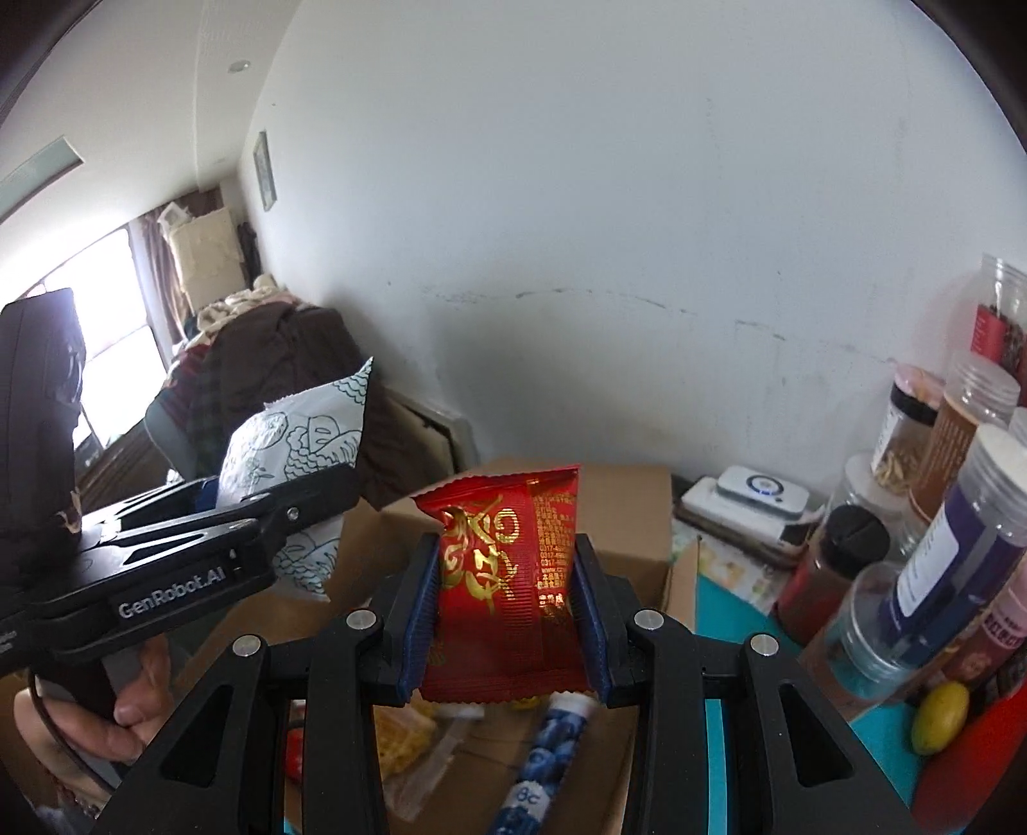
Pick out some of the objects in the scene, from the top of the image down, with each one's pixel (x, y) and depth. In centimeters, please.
1. picture frame: [262, 160]; 120.3 cm
2. cardboard box: [624, 512]; 31.5 cm

